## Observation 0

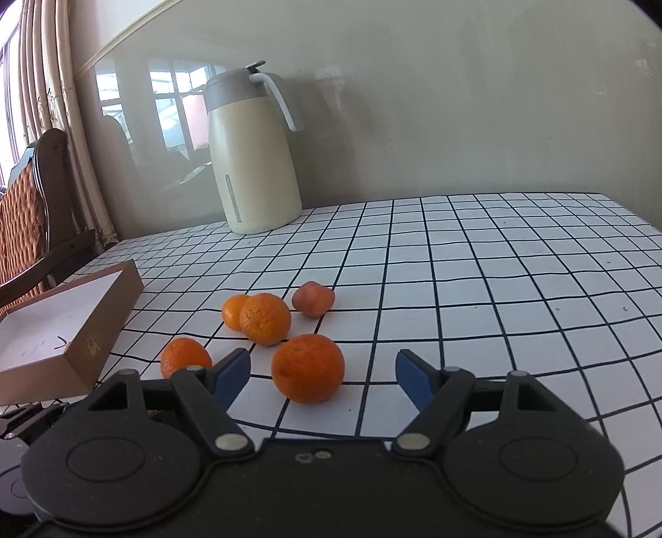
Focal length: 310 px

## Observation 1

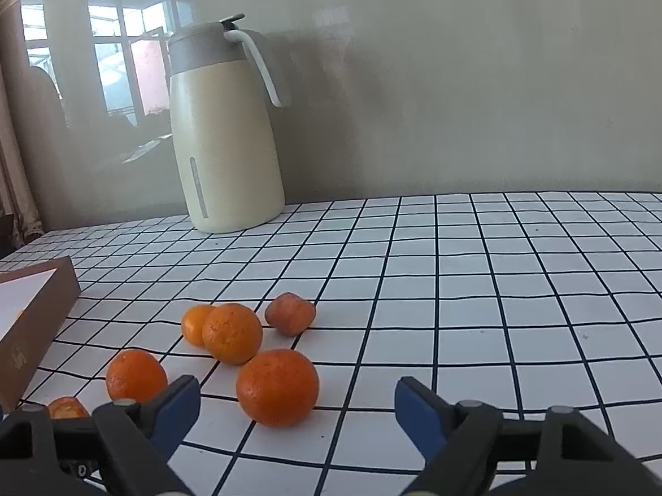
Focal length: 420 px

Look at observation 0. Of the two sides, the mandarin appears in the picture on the left.
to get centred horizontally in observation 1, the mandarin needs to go right.
